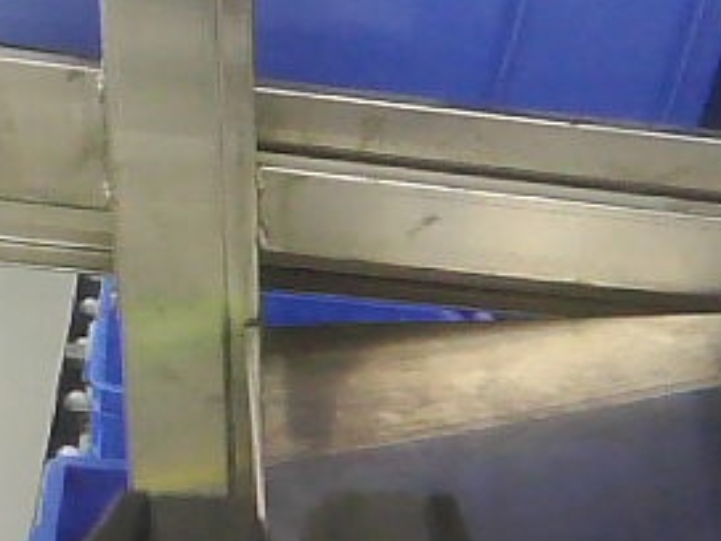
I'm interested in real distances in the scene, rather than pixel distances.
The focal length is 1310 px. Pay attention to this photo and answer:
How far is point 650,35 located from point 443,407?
0.298 m

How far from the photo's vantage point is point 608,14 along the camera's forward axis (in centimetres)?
70.4

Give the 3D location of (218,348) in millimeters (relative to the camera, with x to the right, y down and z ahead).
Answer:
(-63, 35, 576)

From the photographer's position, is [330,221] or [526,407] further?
[330,221]

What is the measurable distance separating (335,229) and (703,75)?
0.259 meters

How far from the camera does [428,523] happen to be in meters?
0.108

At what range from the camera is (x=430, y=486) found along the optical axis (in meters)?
0.443

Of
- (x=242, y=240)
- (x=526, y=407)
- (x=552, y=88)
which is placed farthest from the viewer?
(x=552, y=88)

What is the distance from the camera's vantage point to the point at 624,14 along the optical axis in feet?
2.318

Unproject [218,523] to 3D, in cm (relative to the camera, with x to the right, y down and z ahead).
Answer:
(-1.2, 2.1, 10.8)

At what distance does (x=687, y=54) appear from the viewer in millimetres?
721

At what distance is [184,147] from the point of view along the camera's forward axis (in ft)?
1.788

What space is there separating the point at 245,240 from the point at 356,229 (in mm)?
52

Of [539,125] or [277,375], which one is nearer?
[277,375]

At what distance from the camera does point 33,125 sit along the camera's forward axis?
57.8cm

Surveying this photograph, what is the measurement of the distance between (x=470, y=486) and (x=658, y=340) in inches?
6.60

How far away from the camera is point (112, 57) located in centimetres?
53.1

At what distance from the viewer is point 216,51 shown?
53.5cm

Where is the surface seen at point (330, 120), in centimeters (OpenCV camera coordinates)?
(-1.4, -7.0, 61.0)

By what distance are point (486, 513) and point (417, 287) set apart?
210 mm

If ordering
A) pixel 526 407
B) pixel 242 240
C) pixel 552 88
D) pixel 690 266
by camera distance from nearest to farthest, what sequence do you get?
pixel 526 407
pixel 242 240
pixel 690 266
pixel 552 88

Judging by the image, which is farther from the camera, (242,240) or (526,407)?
(242,240)

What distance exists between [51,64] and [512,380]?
24.2cm
